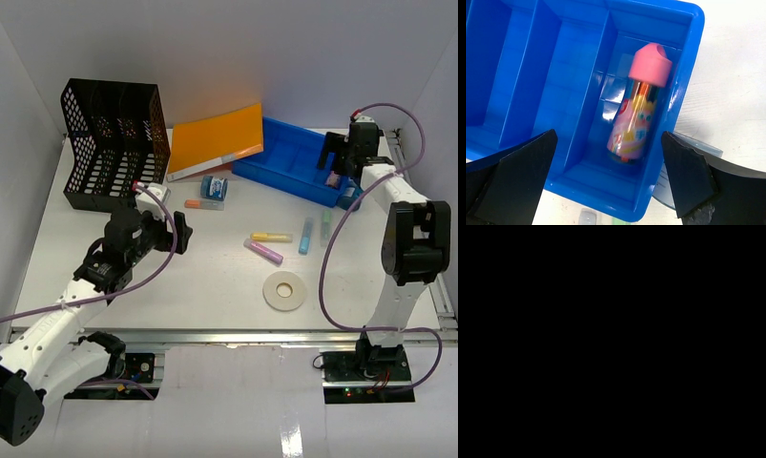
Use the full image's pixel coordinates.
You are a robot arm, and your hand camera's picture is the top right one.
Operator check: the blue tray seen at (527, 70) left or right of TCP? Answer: left
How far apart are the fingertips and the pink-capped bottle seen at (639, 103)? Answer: 0.065 meters
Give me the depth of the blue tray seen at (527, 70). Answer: 0.213 meters
